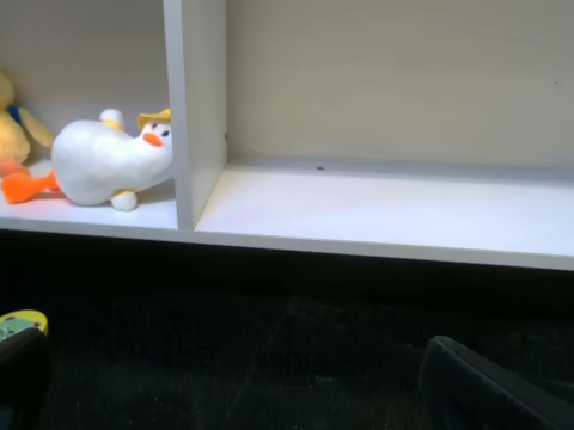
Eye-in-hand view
**To push the white goose plush off the farther of the photo's left and right edges, which side of it do I poke, right or left?
A) left
B) right**
A) left

**In a 180-degree rotated copy of this photo, is the gripper to the right of the white goose plush?
A) no
B) yes**
A) no

